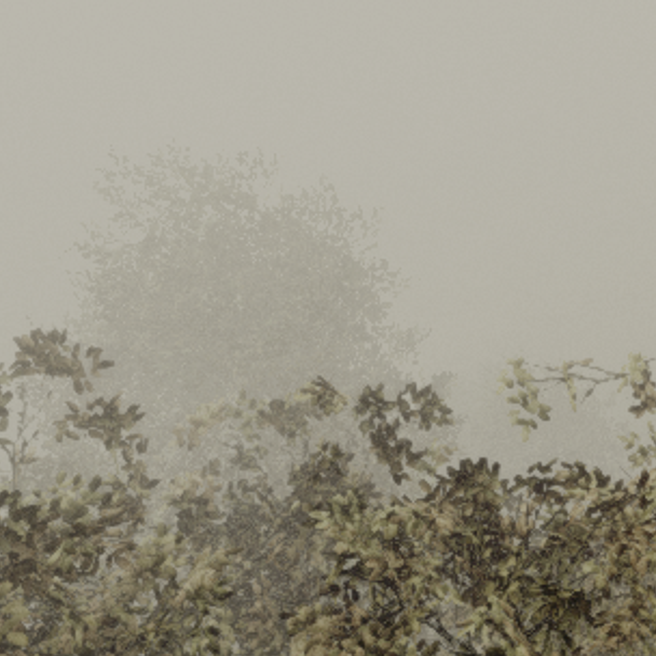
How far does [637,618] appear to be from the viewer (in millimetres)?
5039

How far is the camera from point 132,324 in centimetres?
2056

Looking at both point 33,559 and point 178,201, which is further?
point 178,201

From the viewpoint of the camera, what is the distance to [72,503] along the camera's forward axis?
21.8 ft

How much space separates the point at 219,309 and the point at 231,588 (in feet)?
37.1

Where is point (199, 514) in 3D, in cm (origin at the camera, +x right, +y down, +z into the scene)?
(-135, 212, 837)

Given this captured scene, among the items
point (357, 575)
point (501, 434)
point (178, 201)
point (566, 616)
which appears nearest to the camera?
point (566, 616)

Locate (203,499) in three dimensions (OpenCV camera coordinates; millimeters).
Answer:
(-1296, 1942, 8313)

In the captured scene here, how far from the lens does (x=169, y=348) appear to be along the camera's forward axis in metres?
20.6

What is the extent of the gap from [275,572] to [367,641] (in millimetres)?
4094

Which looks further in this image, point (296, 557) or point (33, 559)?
point (296, 557)

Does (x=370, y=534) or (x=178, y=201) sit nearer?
(x=370, y=534)

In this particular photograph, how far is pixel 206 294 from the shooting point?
21.1 meters

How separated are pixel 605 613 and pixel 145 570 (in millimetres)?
4106

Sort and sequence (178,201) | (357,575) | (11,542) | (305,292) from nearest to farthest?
(357,575) < (11,542) < (305,292) < (178,201)

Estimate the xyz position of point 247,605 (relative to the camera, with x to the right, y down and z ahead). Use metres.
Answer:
(-0.92, 3.54, 9.28)

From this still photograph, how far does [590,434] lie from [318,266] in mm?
24008

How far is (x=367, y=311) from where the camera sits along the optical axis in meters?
21.3

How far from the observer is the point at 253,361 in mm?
19917

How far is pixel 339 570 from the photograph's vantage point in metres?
5.09

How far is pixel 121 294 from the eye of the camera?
66.2ft

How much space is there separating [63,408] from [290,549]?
56.1 feet

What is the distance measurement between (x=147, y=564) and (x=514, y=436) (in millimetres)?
32937
